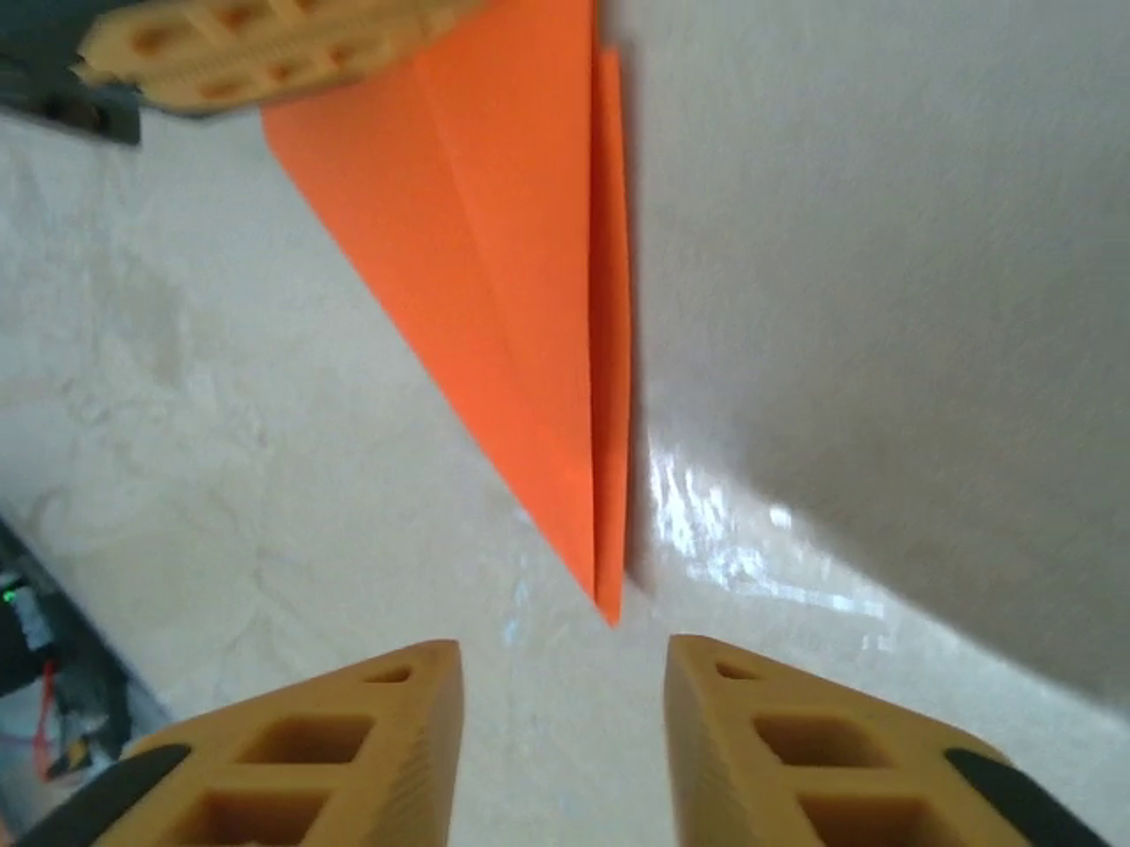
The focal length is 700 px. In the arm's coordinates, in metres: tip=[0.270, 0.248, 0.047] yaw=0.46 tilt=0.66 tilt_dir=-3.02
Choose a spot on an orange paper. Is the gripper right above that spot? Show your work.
Orange paper: pixel (461, 172)
Going straight down, the gripper lands at: (693, 565)
Error right in the picture ~ -0.049 m
Error up in the picture ~ 0.068 m
Picture right, in the arm's axes = (cos(yaw), sin(yaw)) = (cos(0.46), sin(0.46)) = (0.896, 0.444)
Picture up, in the arm's axes = (-sin(yaw), cos(yaw)) = (-0.444, 0.896)
Move = error right * picture right + error up * picture up = -0.049 * (0.896, 0.444) + 0.068 * (-0.444, 0.896) = (-0.074, 0.039) m
New position = tip + move = (0.270, 0.248) + (-0.074, 0.039) = (0.196, 0.287) m
Length of the move = sqrt((-0.074)**2 + 0.039**2) = 0.084 m
Lined up (within 0.02 m)? 0.084 >= 0.02, so no
